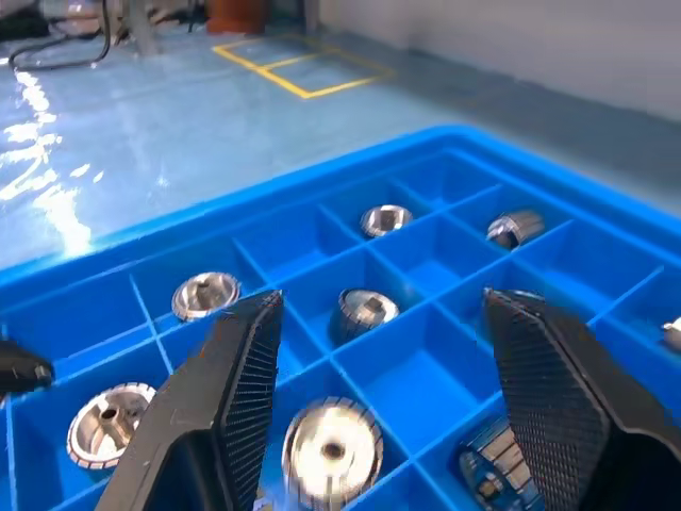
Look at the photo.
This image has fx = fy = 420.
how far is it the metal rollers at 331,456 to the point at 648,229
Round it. 19 centimeters.
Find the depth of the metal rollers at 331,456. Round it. 16 centimeters.
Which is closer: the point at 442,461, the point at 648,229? The point at 442,461.
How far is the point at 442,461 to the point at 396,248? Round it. 12 centimeters.
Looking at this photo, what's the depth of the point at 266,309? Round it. 9 centimeters.
